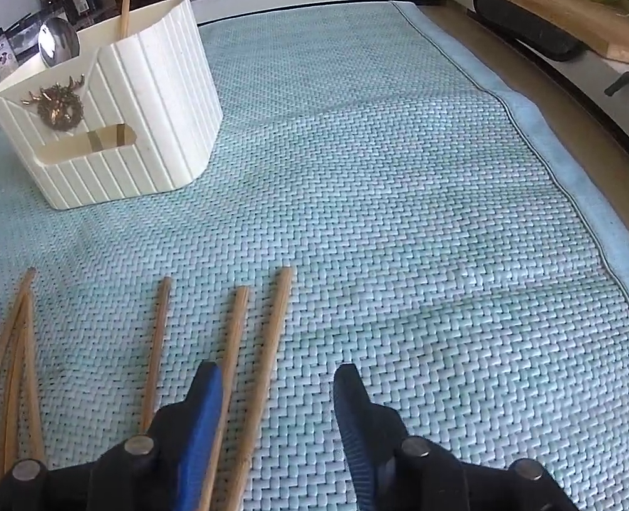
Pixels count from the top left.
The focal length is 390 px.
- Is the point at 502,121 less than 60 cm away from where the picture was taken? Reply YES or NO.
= YES
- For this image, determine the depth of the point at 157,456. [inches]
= 2.6
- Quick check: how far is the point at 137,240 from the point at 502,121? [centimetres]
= 31.3
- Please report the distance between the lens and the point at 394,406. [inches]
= 6.4
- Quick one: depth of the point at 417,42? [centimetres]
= 44.7
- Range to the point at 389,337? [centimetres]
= 18.6
